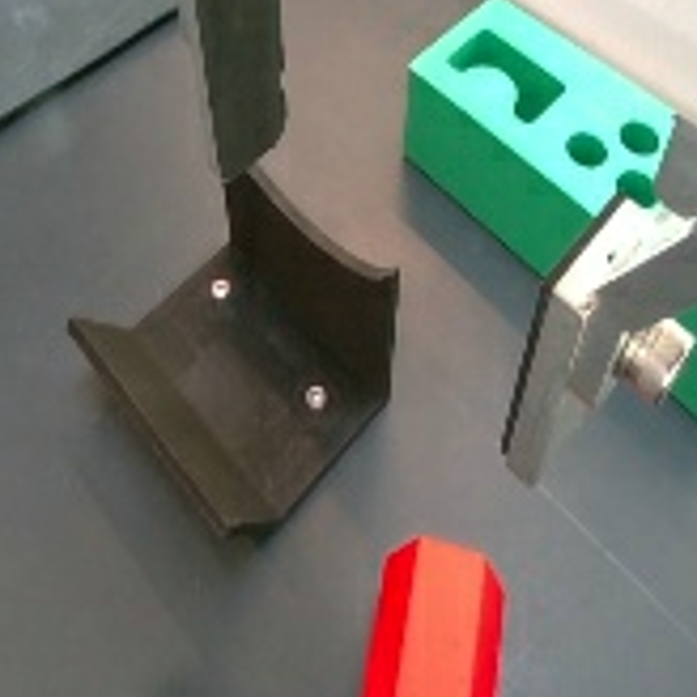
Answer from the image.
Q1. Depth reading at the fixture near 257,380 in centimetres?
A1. Approximately 34.0 centimeters.

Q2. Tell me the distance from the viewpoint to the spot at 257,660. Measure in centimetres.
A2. Close to 28.0 centimeters.

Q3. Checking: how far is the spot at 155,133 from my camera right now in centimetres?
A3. Close to 43.8 centimeters.

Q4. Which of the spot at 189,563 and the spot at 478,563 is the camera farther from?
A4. the spot at 189,563

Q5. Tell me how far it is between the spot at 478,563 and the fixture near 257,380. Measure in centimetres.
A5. I'd say 13.9 centimeters.

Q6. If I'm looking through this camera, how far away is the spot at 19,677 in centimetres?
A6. The spot at 19,677 sits about 27.6 centimeters away.

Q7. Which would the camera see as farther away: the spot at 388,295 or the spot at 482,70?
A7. That's the spot at 482,70.

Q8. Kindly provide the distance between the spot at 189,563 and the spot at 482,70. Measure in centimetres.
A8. Roughly 26.2 centimeters in a straight line.

